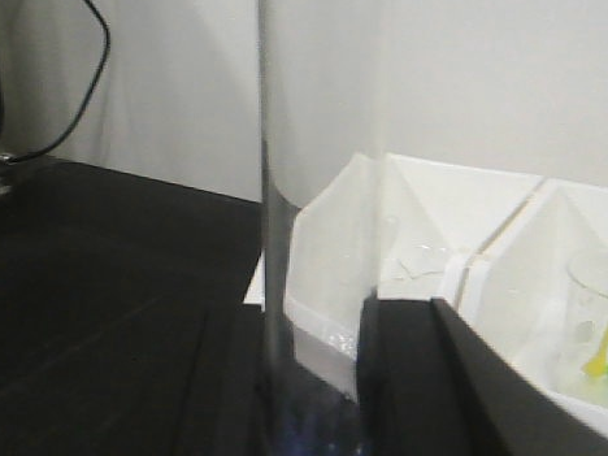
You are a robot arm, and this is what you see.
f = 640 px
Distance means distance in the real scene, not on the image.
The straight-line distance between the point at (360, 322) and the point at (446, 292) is thirty-three centimetres.
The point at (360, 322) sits eleven centimetres from the camera.
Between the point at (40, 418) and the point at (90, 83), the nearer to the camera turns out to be the point at (40, 418).
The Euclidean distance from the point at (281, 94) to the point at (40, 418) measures forty-seven centimetres.
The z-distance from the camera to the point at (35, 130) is one hundred centimetres.
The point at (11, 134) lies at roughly eighty-nine centimetres from the camera.
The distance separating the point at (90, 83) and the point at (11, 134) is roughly fourteen centimetres.
